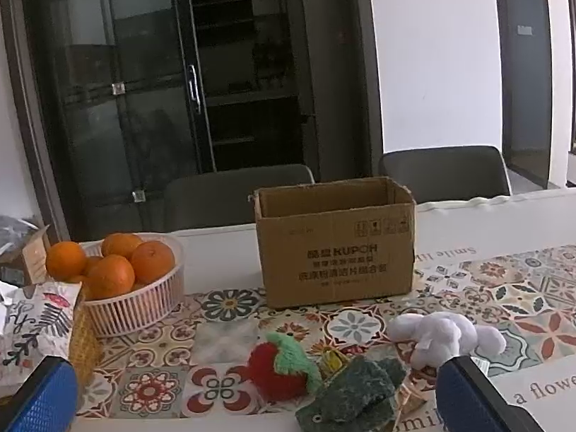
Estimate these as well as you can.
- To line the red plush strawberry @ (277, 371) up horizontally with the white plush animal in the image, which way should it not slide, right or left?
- Left
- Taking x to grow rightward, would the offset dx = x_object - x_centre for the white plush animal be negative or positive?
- Positive
